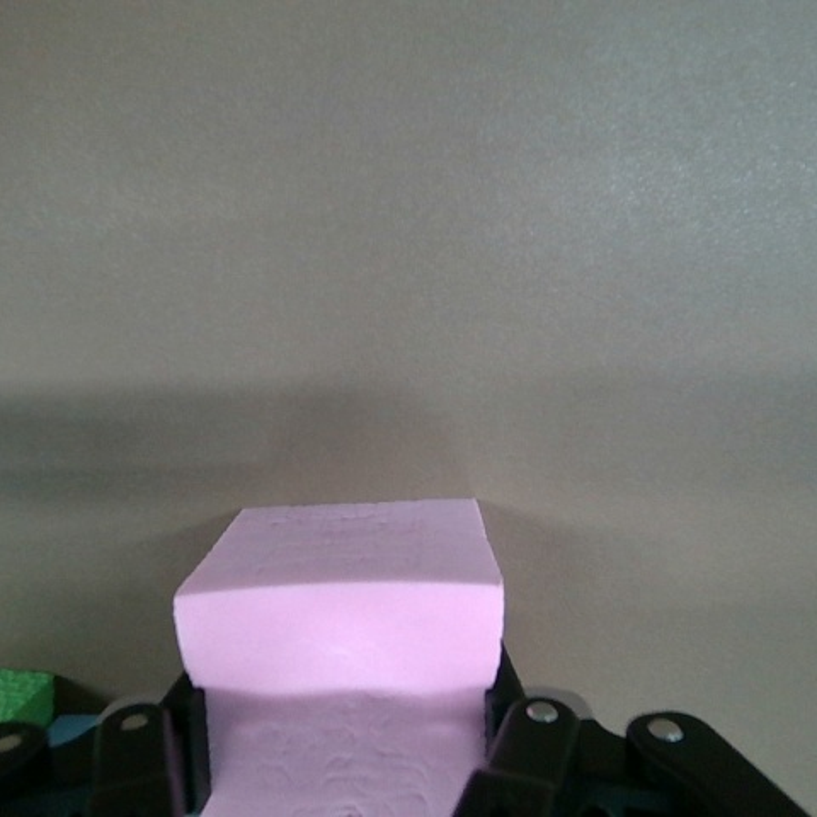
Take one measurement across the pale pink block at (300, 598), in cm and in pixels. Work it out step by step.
Physical size ≈ 5.9 cm
Opposite edges: (175, 600), (502, 596)
Size in pixels = √((502 - 175)² + (600 - 596)²) = 327 px
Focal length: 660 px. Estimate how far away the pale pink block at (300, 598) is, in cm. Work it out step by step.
Depth = focal length · physical size / size in pixels = 660 · 5.9 / 327 = 11.9 cm
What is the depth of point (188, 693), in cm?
12.4
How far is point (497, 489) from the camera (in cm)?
17.5
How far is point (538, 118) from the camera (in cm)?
15.9
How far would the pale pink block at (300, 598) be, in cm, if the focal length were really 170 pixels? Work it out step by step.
Depth = focal length · physical size / size in pixels = 170 · 5.9 / 327 = 3.1 cm
